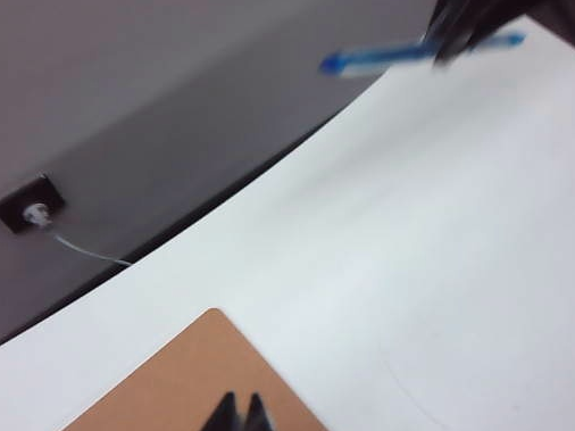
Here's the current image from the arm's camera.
Give a pixel on the small dark wall plate, and its distance along the optical axis in centimetres.
Answer: (30, 207), 79 centimeters
